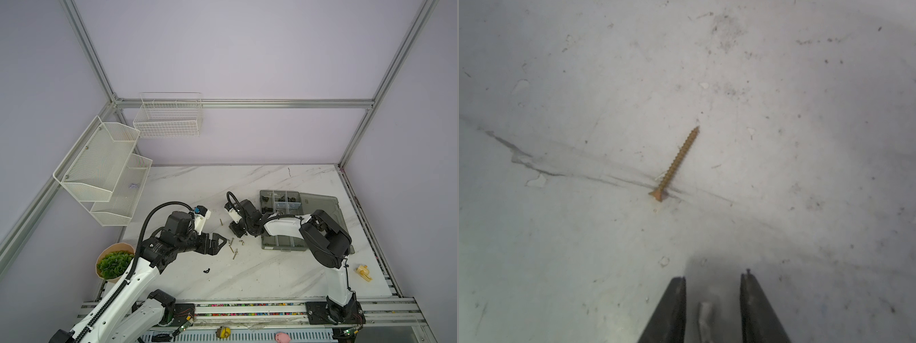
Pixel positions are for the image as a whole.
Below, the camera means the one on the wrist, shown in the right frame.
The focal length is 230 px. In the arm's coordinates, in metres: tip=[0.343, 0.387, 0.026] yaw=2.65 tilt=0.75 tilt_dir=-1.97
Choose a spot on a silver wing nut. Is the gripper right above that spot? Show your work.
Silver wing nut: pixel (704, 323)
Going straight down, the gripper lands at: (709, 283)
Error right in the picture ≈ -0.001 m
Error up in the picture ≈ -0.014 m
Picture right, in the arm's axes = (cos(yaw), sin(yaw)) = (cos(2.65), sin(2.65)) = (-0.882, 0.472)
Picture up, in the arm's axes = (-sin(yaw), cos(yaw)) = (-0.472, -0.882)
Move = error right × picture right + error up × picture up = -0.001 × (-0.882, 0.472) + (-0.014) × (-0.472, -0.882) = (0.007, 0.012) m
Target = tip + move = (0.343, 0.387) + (0.007, 0.012) = (0.350, 0.399) m
Distance to move = √(0.007² + 0.012²) = 0.014 m
Lined up (within 0.02 m)? 0.014 < 0.02, so yes
